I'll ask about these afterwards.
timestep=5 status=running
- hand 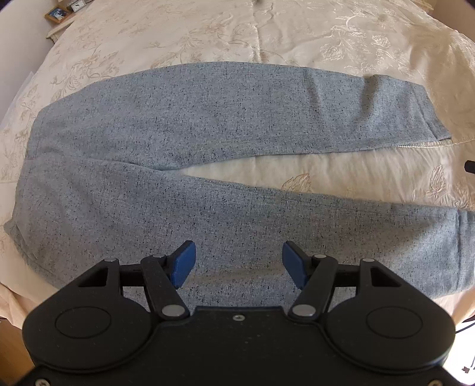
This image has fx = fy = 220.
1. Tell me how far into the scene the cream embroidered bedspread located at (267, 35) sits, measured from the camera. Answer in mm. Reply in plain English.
It's roughly 366 millimeters from the lens.
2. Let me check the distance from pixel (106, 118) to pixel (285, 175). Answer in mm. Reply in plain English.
It's about 312 millimeters.
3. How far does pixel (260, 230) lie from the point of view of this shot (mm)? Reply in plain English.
I'd estimate 246 millimeters.
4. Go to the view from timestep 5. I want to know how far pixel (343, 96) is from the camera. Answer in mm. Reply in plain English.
It's roughly 310 millimeters from the lens.
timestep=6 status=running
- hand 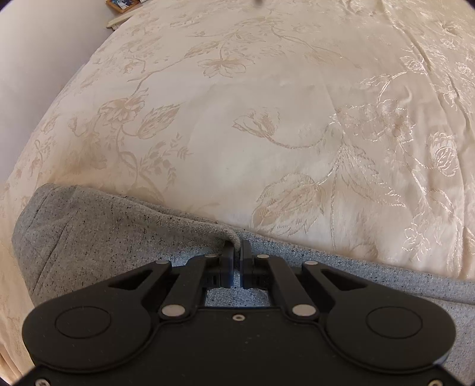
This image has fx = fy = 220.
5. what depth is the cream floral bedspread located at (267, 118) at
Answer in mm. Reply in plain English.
Roughly 212 millimeters from the viewpoint.
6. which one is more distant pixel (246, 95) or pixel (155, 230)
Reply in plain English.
Pixel (246, 95) is deeper.
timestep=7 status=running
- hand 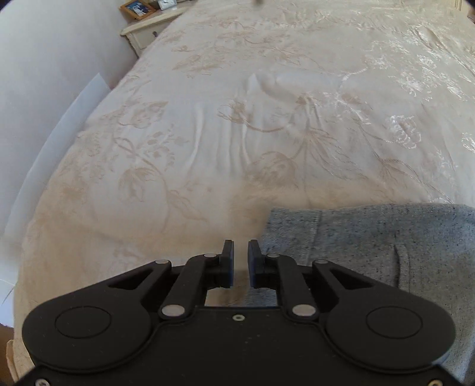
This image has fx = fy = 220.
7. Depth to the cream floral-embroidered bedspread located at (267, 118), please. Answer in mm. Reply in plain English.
I'd estimate 239 millimeters.
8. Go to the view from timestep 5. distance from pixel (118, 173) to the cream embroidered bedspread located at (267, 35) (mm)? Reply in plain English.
Estimated: 380 millimeters.
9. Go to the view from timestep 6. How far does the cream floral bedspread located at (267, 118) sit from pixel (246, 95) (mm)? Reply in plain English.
It's about 44 millimeters.
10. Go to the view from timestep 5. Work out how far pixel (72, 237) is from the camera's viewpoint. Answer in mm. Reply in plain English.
Pixel (72, 237) sits about 248 millimeters away.
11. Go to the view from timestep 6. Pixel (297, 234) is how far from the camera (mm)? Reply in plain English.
It's 161 millimeters away.
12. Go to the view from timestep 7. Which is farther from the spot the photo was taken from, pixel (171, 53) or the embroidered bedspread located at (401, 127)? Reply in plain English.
Pixel (171, 53) lies farther out.
